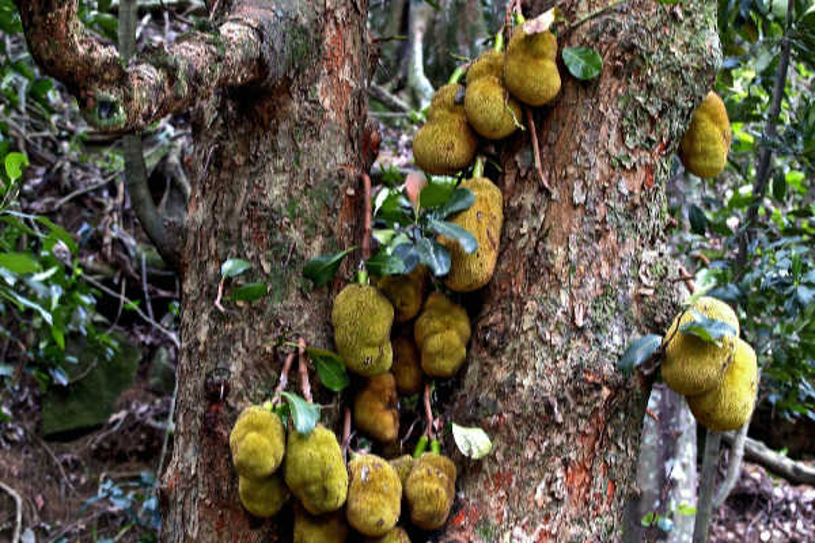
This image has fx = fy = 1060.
Q1. What depth would a depth sensor at the camera report for the cluster of jackfruit at (712, 369)? Use feet.
A1. 10.1 feet

Q2. Depth reading at the twig at (537, 148)? Use feet.
A2. 10.5 feet

Q3. Give the depth of the spot at (629, 388) relative to the camera. Use feet.
A3. 10.1 feet

